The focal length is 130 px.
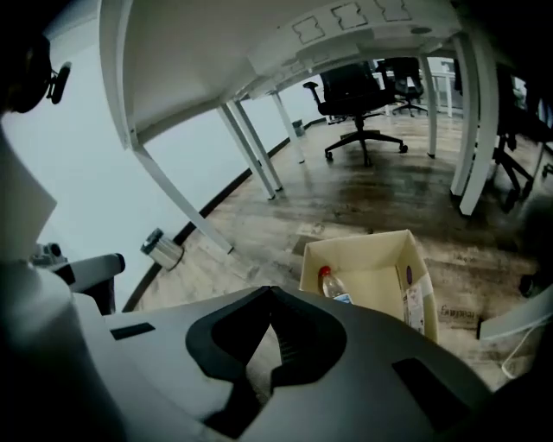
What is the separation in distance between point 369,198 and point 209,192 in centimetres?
140.2

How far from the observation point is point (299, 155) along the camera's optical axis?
120.5cm

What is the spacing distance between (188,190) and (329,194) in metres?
1.241

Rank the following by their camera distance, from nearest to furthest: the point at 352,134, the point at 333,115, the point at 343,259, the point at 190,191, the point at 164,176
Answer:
1. the point at 343,259
2. the point at 164,176
3. the point at 333,115
4. the point at 352,134
5. the point at 190,191

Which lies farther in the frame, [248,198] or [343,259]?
[248,198]

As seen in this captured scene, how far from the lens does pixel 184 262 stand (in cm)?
87.0

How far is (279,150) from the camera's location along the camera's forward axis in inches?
79.32

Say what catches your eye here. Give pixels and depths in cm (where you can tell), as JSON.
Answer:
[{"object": "open cardboard box", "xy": [381, 249], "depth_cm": 30.9}, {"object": "steel bin", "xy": [162, 248], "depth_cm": 82.3}, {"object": "clear bottle", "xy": [333, 287]}]

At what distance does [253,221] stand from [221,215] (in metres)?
0.455

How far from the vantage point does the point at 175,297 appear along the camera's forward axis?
2.114 ft

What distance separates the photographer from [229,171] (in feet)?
4.744

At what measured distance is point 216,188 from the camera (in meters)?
1.360

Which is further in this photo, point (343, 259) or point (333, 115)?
point (333, 115)

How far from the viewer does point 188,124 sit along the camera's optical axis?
98.3 cm

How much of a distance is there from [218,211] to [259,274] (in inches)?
36.22

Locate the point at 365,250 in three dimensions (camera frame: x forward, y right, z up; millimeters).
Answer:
(328, 257, -79)

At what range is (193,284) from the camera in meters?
0.665

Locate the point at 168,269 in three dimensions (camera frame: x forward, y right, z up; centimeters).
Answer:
(88.5, -88.1, -38.7)
